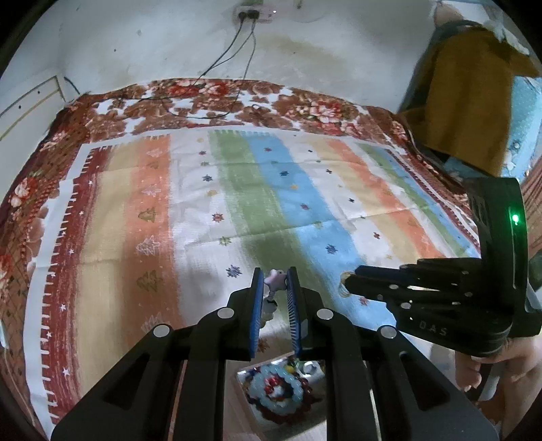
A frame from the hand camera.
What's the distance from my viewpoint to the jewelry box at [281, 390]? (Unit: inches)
Somewhere near 7.6 inches.

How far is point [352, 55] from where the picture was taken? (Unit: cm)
About 83.2 centimeters.

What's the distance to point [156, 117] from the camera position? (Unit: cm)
The camera is 56.8 centimeters from point [156, 117].

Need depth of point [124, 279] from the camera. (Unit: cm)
The camera is 24.6 centimeters from point [124, 279].

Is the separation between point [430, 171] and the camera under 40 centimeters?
No

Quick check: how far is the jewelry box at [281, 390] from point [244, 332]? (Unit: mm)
They're about 205 millimeters apart.

